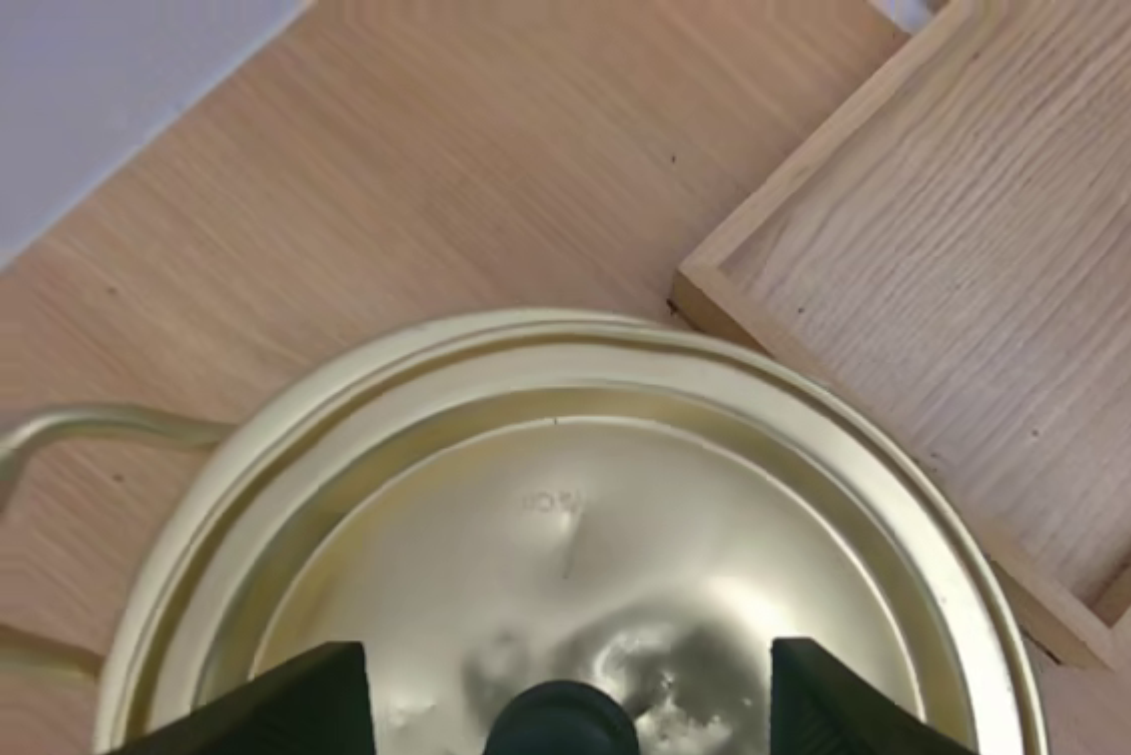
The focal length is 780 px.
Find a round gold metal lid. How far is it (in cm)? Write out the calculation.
Position in the image: (515, 499)
Edges: (119, 635), (1017, 635)
Span in the image = 1017 − 119 = 898 px
Physical span ≈ 17.1 cm
Distance from the camera = focal length × physical span / span in the image = 780 × 17.1 / 898 = 14.9 cm
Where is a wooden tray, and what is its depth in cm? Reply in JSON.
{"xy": [1013, 249], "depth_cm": 23.7}
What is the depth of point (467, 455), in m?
0.16
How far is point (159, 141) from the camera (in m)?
0.23
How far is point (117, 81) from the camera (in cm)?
23.4
